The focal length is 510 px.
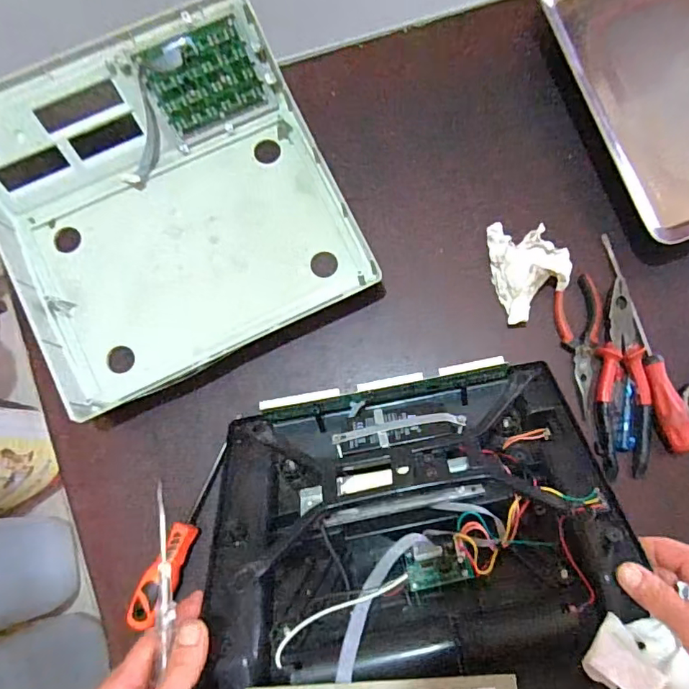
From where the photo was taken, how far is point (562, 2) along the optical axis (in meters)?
0.598

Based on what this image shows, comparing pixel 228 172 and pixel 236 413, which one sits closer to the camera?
pixel 236 413

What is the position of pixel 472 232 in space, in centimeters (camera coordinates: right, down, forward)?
(15.1, -12.3, 58.9)

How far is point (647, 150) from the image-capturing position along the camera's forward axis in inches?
22.29

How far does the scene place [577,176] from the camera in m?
0.594

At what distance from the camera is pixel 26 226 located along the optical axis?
653 millimetres

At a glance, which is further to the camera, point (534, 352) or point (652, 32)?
point (652, 32)

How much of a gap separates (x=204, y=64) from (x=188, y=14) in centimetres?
4.2

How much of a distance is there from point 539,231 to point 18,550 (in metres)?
1.225

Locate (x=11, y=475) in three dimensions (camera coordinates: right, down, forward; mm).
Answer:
(-681, 289, 1185)

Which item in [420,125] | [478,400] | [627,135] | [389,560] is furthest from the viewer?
[420,125]

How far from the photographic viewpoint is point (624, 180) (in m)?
0.525

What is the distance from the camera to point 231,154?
65.5 cm

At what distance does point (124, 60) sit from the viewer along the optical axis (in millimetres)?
622

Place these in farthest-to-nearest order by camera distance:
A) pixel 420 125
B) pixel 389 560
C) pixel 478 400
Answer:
1. pixel 420 125
2. pixel 478 400
3. pixel 389 560

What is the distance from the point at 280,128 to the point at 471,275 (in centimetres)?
27.0

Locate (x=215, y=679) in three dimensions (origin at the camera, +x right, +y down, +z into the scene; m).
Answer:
(-0.090, 0.240, 0.357)

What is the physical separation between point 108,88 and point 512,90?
0.446m

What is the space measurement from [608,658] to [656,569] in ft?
0.264

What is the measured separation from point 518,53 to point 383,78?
164 mm

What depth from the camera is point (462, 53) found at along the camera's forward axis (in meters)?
0.664

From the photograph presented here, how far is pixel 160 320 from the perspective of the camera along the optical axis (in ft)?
1.994

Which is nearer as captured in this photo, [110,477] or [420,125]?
[110,477]
